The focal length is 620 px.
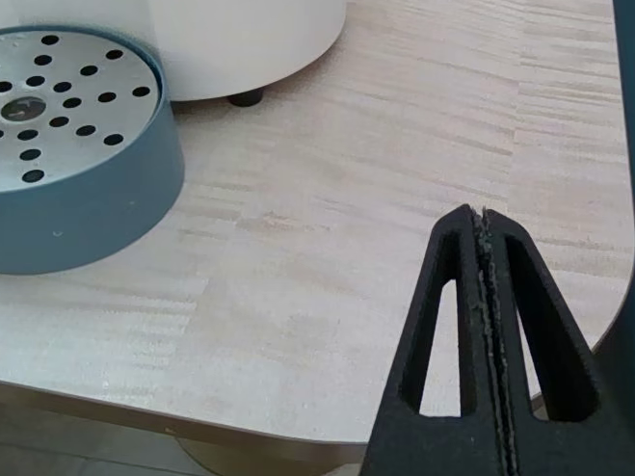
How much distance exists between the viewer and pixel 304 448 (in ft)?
0.777

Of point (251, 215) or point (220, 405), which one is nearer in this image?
point (220, 405)

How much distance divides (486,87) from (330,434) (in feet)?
0.785

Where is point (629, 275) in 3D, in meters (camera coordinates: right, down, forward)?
(0.147, 0.017, 0.275)

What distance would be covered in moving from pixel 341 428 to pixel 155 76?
0.614 ft

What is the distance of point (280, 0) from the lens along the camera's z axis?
0.335m

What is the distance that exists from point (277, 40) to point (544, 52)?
178 millimetres

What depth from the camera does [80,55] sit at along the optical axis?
326mm

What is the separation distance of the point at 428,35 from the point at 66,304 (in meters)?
0.280

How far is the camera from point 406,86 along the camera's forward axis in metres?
0.381

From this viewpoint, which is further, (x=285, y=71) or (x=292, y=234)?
(x=285, y=71)

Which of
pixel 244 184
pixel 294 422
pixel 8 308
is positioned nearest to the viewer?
pixel 294 422

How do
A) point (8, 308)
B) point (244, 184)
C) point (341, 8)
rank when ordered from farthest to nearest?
point (341, 8)
point (244, 184)
point (8, 308)

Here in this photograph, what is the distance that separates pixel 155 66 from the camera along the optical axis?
315 mm

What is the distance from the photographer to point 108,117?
0.965 feet

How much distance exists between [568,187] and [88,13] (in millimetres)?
257

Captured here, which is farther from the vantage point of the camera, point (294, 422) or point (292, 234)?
point (292, 234)

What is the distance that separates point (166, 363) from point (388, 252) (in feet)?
0.354

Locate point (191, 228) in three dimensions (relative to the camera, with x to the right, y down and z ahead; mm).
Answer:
(-58, -4, 310)

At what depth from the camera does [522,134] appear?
34.3 cm

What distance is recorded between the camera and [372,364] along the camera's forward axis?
254 mm

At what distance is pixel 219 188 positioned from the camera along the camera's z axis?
328 millimetres

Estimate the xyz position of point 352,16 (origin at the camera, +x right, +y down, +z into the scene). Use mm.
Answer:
(26, -154, 439)
